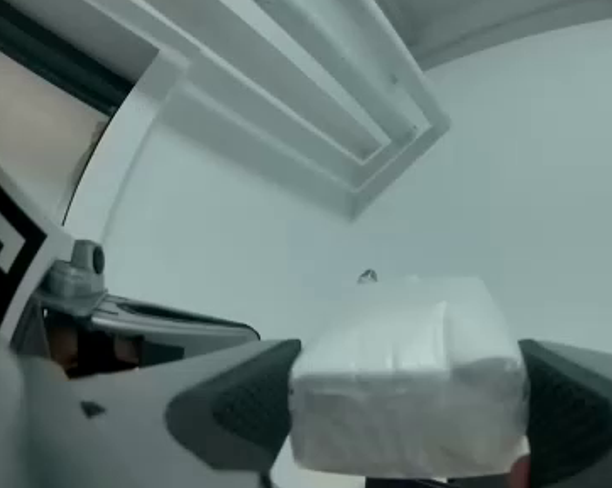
Distance of the spot at pixel column 431, row 44 from the lens (cm)? Digits only.
141.1
In this picture, how far from the camera is the spot at pixel column 335, row 90 (cm)? Digits only.
110.9
Camera-to-spot at pixel column 590, row 169 range (cm)? Digits only.
45.1
Is the distance from the camera to the spot at pixel column 267, row 308 greater than the distance to the spot at pixel column 475, row 254?
yes
The spot at pixel column 475, row 254 and the spot at pixel column 267, row 308: distance (cm)? Digits only.
80.9
Find the distance between the spot at pixel column 288, row 206 and the camera. I need it in cm. Digits only.
113.3
What is the depth value of the spot at pixel column 413, row 115 (cm)? Digits only.
118.0
